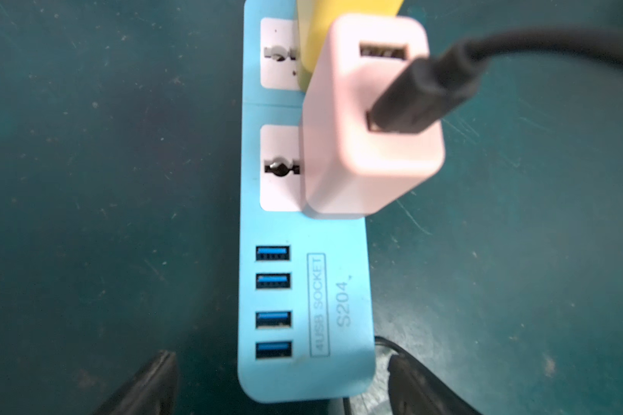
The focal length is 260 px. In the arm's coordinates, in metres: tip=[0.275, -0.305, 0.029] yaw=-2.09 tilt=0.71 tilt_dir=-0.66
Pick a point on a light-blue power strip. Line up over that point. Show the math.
Light-blue power strip: at (305, 319)
Where the gripper would land: (284, 370)
Gap right in the image ≈ 0.006 m
Gap up in the image ≈ 0.018 m
Image right, in the arm's axes = (cos(yaw), sin(yaw)) = (cos(-2.09), sin(-2.09)) = (-0.496, -0.868)
Image up, in the arm's axes = (-sin(yaw), cos(yaw)) = (0.868, -0.496)
Move = gap right × image right + gap up × image up = 0.006 × (-0.496, -0.868) + 0.018 × (0.868, -0.496) = (0.013, -0.014) m
New position = tip + move = (0.275, -0.305) + (0.013, -0.014) = (0.288, -0.319) m
Distance to move = √(0.013² + (-0.014)²) = 0.019 m
Lined up already (within 0.02 m)? 0.019 < 0.02, so yes
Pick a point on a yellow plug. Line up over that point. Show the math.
Yellow plug: at (313, 27)
Where the gripper would land: (284, 370)
Gap right in the image ≈ 0.006 m
Gap up in the image ≈ 0.106 m
Image right, in the arm's axes = (cos(yaw), sin(yaw)) = (cos(-2.09), sin(-2.09)) = (-0.496, -0.868)
Image up, in the arm's axes = (-sin(yaw), cos(yaw)) = (0.868, -0.496)
Move = gap right × image right + gap up × image up = 0.006 × (-0.496, -0.868) + 0.106 × (0.868, -0.496) = (0.089, -0.058) m
New position = tip + move = (0.275, -0.305) + (0.089, -0.058) = (0.364, -0.363) m
Distance to move = √(0.089² + (-0.058)²) = 0.106 m
Lined up already (within 0.02 m)? 0.106 ≥ 0.02, so no
